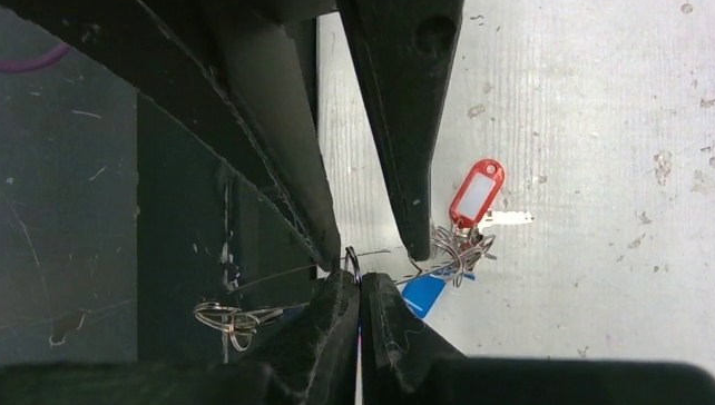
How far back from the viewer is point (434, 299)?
0.325 meters

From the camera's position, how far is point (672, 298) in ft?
0.984

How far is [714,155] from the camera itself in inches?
11.72

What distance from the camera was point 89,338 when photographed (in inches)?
14.44

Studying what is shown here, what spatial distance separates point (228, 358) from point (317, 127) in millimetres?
178

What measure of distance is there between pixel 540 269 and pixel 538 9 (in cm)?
17.1

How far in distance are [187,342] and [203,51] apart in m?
0.308

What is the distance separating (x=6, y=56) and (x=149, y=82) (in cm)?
38.2

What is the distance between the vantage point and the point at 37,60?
1.242 feet

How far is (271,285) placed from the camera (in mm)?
343

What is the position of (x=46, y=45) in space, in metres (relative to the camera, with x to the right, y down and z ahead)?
(-0.239, -0.121, 0.378)

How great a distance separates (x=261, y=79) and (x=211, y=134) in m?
0.018

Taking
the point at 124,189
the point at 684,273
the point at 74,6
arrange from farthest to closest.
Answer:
the point at 124,189
the point at 684,273
the point at 74,6

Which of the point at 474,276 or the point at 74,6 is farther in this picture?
the point at 474,276

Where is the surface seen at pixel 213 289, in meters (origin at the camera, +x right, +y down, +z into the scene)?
(-0.104, 0.063, 0.350)

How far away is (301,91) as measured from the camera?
147mm

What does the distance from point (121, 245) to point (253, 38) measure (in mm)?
300

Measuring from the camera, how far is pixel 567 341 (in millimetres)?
310

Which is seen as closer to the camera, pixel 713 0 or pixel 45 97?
pixel 713 0

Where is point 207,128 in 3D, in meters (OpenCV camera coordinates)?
(-0.033, -0.016, 0.107)

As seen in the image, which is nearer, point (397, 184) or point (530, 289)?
point (397, 184)

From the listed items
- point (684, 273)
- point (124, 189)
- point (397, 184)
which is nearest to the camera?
point (397, 184)

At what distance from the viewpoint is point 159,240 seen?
35.8 centimetres
